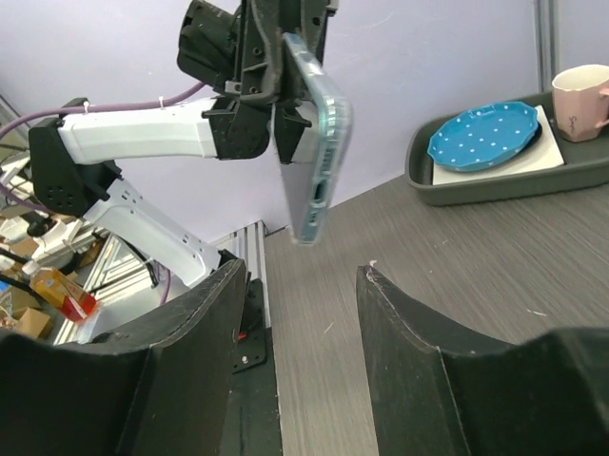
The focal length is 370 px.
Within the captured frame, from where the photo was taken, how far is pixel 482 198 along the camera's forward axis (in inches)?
25.59

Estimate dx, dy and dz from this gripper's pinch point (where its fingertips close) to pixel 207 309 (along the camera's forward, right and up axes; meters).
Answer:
(-0.054, -0.022, -0.003)

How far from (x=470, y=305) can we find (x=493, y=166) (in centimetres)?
27.6

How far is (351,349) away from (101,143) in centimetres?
43.2

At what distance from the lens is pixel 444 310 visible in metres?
0.535

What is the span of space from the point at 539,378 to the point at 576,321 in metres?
0.518

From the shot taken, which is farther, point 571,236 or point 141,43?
point 141,43

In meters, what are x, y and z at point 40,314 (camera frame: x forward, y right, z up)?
(2.507, -1.805, -0.595)

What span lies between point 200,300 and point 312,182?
75 millimetres

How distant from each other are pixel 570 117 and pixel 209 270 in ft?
2.168

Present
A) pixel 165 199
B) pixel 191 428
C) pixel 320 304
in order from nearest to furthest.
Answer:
pixel 191 428
pixel 320 304
pixel 165 199

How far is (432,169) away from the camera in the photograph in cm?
75.3

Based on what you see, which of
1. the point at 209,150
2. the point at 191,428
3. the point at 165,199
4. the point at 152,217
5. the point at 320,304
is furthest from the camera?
the point at 165,199

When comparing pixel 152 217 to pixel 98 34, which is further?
pixel 98 34

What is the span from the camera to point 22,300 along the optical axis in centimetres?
253.5

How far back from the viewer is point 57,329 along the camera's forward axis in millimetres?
2491

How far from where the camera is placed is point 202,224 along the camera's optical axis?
92.2 centimetres

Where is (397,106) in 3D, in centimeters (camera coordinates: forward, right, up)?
(81.2, 20.0, 26.4)

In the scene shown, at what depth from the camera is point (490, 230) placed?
0.607 meters

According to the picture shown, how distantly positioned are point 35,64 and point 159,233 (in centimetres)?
44.0

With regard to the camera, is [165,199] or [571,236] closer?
[571,236]

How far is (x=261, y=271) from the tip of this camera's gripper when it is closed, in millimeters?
642

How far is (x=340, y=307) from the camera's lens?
621 millimetres

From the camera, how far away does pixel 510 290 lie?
51.5 cm

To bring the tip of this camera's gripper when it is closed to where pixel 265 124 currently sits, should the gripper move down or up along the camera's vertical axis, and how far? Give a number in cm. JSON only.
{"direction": "up", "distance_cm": 12.8}

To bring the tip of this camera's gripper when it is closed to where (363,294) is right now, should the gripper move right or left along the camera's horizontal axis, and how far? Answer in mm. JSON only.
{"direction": "right", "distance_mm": 23}

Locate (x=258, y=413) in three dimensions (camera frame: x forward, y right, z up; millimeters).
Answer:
(535, -69, -269)
